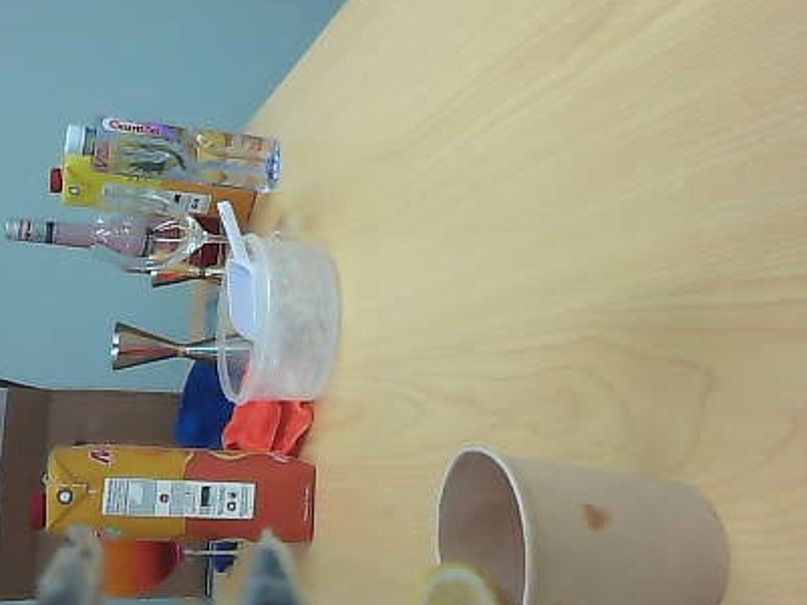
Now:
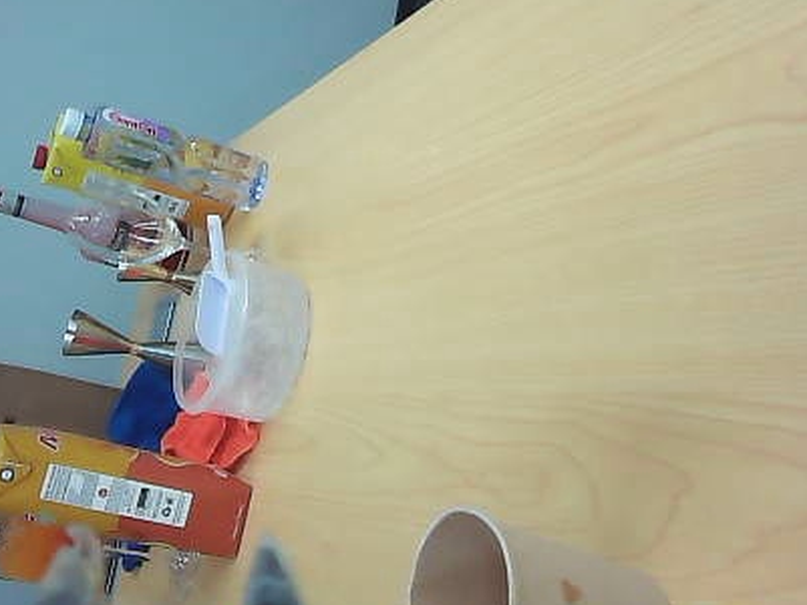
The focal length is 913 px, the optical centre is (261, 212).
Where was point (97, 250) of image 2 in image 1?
[126, 260]
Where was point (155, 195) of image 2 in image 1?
[175, 196]
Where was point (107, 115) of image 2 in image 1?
[107, 124]
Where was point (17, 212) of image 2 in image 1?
[48, 238]
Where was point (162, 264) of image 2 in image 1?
[189, 261]
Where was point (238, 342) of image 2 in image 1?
[272, 325]
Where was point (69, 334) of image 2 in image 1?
[115, 348]
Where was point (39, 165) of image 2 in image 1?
[56, 188]
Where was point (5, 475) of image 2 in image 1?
[63, 497]
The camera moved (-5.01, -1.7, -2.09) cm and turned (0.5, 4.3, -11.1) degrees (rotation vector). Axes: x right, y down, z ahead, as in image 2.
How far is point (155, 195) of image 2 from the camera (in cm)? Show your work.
Match in image 1: (175, 196)
Lens distortion: small
With the camera's turn undone = (175, 196) rotated by (-0.5, -4.3, 11.1) degrees = (110, 181)
Disparity in x = 110 - 155 = -45 px
Pixels from centre = 110 - 261 = -151 px
Depth = (focal length * move right - pixels from centre * move ahead) / disparity = (913 * (-5.01) - (-151) * (-2.09)) / (-45) = (-4574.13 - 315.59) / (-45) = -4889.72 / (-45) = 108.7 cm
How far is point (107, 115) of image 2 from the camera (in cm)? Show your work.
Match in image 1: (107, 124)
Lens distortion: small
With the camera's turn undone = (107, 124) rotated by (-0.5, -4.3, 11.1) degrees = (56, 96)
Disparity in x = 56 - 107 = -51 px
Pixels from centre = 56 - 261 = -205 px
Depth = (focal length * move right - pixels from centre * move ahead) / disparity = (913 * (-5.01) - (-205) * (-2.09)) / (-51) = (-4574.13 - 428.45) / (-51) = -5002.58 / (-51) = 98.1 cm
